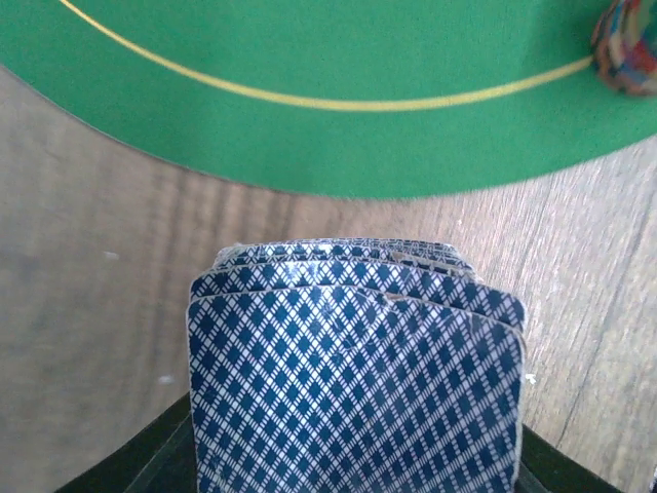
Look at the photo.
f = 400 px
Operator: How far is the point at [238, 307] from me, looking through this camera?
Robot: ~6.7 centimetres
Operator: Looking at this photo, what's the depth of the point at [423, 294]?
Robot: ~6.5 centimetres
Operator: Estimate how far from the lens the point at [368, 99] is.
Robot: ~15.7 centimetres
Operator: How far is it from the point at [238, 307] over to the point at [364, 343]?
Robot: ~2.2 centimetres
Operator: Of the point at [143, 189] and the point at [364, 343], which sits deeper in the scene?
Robot: the point at [143, 189]
Operator: I need to know: is the point at [594, 256] over 20 centimetres from the camera? True or false?
Robot: false
